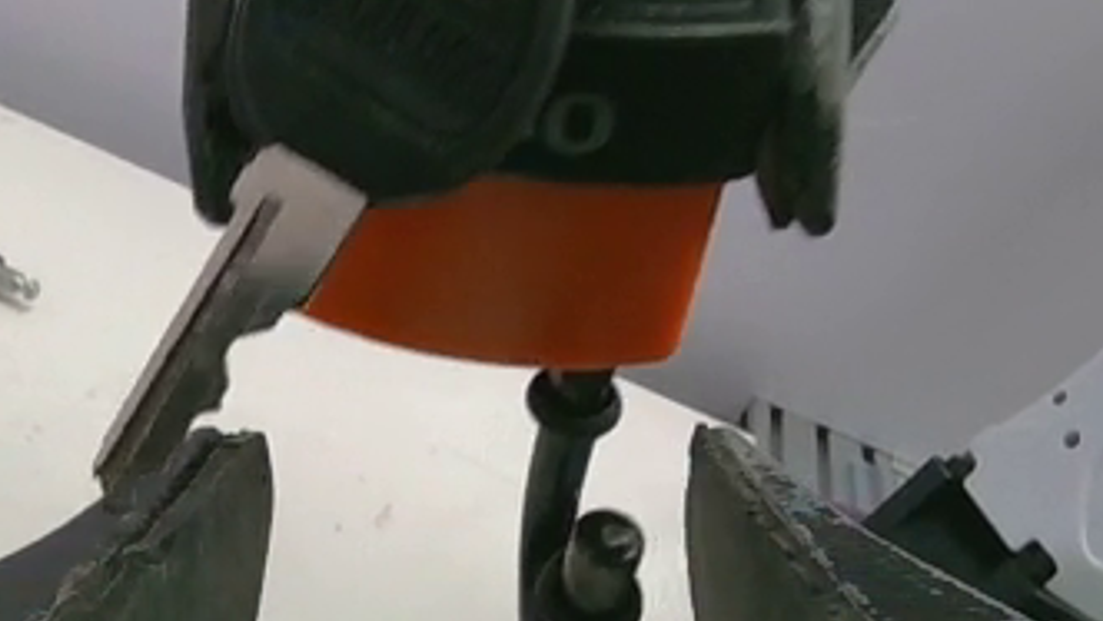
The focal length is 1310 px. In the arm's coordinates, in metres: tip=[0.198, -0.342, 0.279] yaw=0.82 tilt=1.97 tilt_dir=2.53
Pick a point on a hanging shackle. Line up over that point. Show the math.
Hanging shackle: pixel (559, 572)
Where the gripper would land: (471, 459)
Gap right in the picture ≈ 0.013 m
Gap up in the picture ≈ -0.007 m
Picture right, in the arm's axes = (cos(yaw), sin(yaw)) = (cos(0.82), sin(0.82)) = (0.682, 0.731)
Picture up, in the arm's axes = (-sin(yaw), cos(yaw)) = (-0.731, 0.682)
Move = gap right × picture right + gap up × picture up = 0.013 × (0.682, 0.731) + (-0.007) × (-0.731, 0.682) = (0.014, 0.005) m
New position = tip + move = (0.198, -0.342) + (0.014, 0.005) = (0.212, -0.337) m
Length of the move = √(0.014² + 0.005²) = 0.015 m
Lined up before moving (within 0.02 m)? 0.015 < 0.02, so yes
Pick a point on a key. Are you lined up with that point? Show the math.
Key: pixel (387, 24)
Where the gripper would land: (471, 459)
Gap right in the picture ≈ -0.025 m
Gap up in the picture ≈ -0.030 m, after correcting for the viewing angle (in raw pixels, the point is above the landing spot)
Picture right, in the arm's axes = (cos(yaw), sin(yaw)) = (cos(0.82), sin(0.82)) = (0.682, 0.731)
Picture up, in the arm's axes = (-sin(yaw), cos(yaw)) = (-0.731, 0.682)
Move = gap right × picture right + gap up × picture up = -0.025 × (0.682, 0.731) + (-0.030) × (-0.731, 0.682) = (0.005, -0.039) m
New position = tip + move = (0.198, -0.342) + (0.005, -0.039) = (0.203, -0.381) m
Length of the move = √(0.005² + (-0.039)²) = 0.039 m
Lined up (within 0.02 m)? 0.039 ≥ 0.02, so no
